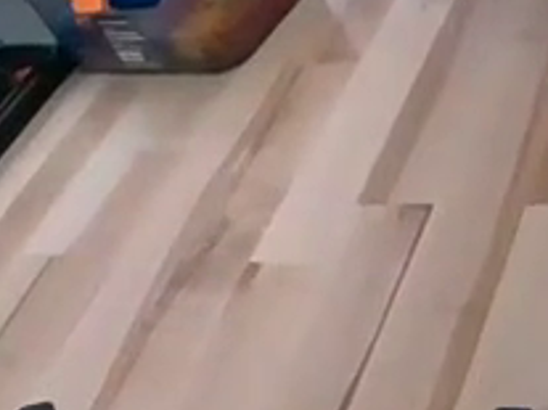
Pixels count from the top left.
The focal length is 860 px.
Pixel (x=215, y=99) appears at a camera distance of 0.587 m.
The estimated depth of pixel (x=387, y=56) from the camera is 0.541 m.
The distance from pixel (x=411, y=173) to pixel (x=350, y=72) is 0.115 m.
